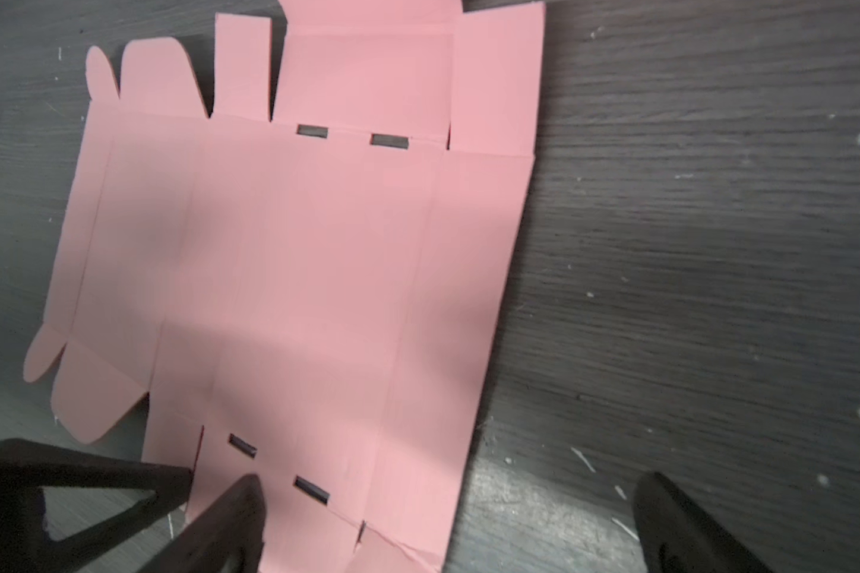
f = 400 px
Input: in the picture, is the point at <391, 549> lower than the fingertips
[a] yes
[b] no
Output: a
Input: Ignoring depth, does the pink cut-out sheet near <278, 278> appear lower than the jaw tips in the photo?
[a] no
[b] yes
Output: a
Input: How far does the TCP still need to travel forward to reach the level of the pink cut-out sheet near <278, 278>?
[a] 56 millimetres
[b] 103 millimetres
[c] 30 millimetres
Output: b
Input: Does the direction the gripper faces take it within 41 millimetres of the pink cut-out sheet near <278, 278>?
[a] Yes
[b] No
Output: b
